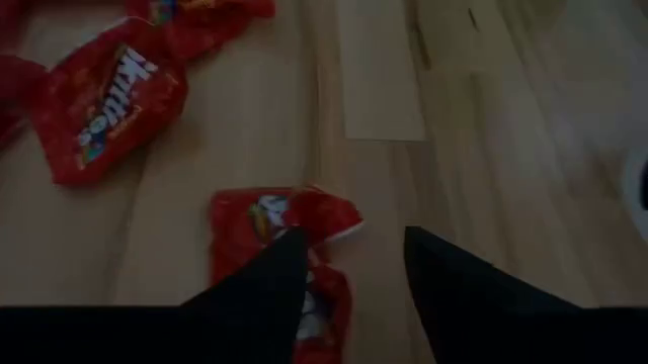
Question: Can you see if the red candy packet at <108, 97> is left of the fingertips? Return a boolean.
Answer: True

